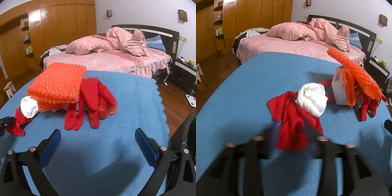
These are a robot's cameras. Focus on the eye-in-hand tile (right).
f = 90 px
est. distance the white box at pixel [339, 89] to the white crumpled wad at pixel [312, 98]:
6.7 cm
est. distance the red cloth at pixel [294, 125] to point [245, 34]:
150.6 cm
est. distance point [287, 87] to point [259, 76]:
9.3 cm
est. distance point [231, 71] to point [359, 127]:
168.8 cm
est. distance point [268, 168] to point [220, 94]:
20.5 cm
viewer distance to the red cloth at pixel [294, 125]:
14.3 cm
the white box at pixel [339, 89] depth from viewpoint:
16.7 cm
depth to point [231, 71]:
125.3 cm
